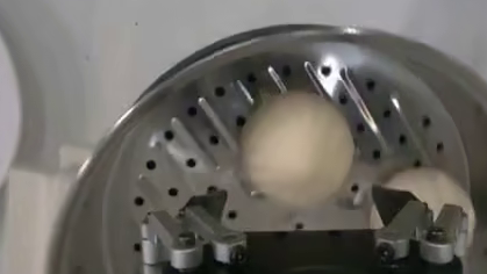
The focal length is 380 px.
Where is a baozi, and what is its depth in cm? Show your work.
Pixel: (299, 149)
Edge pixels: (297, 91), (297, 208)
Size in the image = 208 − 91 = 117 px
Physical size ≈ 7.5 cm
Depth = focal length × physical size ÷ size in the image = 380 × 7.5 ÷ 117 = 24.4 cm
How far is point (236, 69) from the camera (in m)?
0.255
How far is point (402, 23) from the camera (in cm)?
42.5
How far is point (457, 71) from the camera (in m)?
0.205
